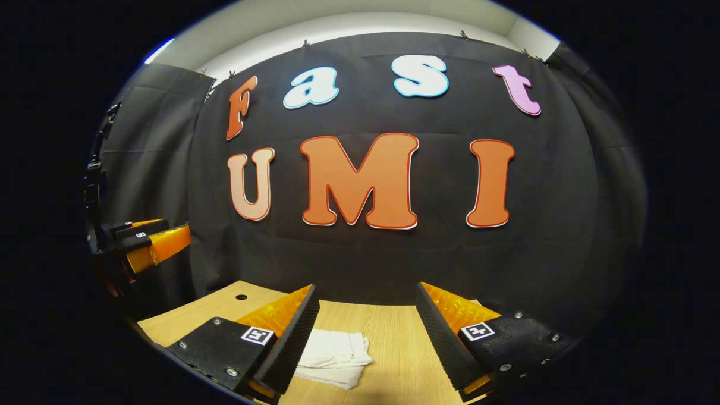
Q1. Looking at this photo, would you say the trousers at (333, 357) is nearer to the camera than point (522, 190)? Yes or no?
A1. Yes.

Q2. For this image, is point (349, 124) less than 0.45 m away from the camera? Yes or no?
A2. No.

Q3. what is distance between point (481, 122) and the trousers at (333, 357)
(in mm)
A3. 854 mm.

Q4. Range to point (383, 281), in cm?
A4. 58.8 cm.

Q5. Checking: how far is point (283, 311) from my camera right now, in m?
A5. 0.094 m.

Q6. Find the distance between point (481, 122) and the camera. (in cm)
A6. 47.0 cm.

